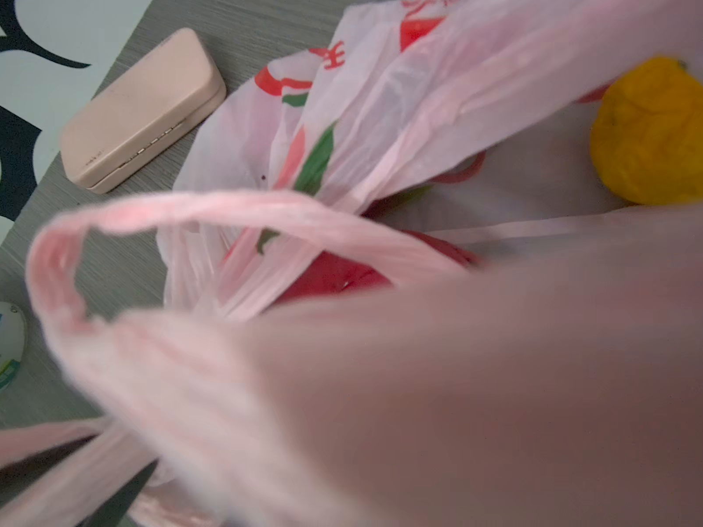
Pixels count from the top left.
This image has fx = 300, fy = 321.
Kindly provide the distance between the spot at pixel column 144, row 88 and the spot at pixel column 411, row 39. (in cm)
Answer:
27.2 cm
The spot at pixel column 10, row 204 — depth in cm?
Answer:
33.3 cm
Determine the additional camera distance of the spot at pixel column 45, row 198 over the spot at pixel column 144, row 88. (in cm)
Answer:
4.2 cm
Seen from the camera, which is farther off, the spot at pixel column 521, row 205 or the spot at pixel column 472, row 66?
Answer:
The spot at pixel column 521, row 205
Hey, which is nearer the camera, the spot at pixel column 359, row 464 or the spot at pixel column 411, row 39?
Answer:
The spot at pixel column 359, row 464
